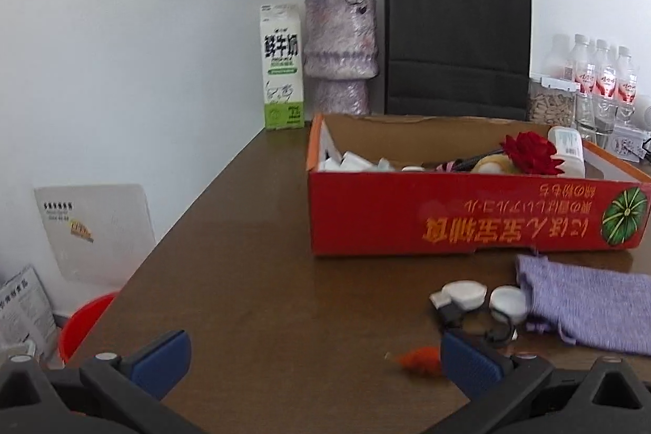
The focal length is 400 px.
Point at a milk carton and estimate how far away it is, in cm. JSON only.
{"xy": [280, 19], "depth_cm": 62.1}
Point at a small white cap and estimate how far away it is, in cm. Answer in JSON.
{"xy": [467, 293], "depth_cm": 24.8}
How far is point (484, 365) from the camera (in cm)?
10.3
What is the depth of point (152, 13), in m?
0.714
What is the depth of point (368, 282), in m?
0.287
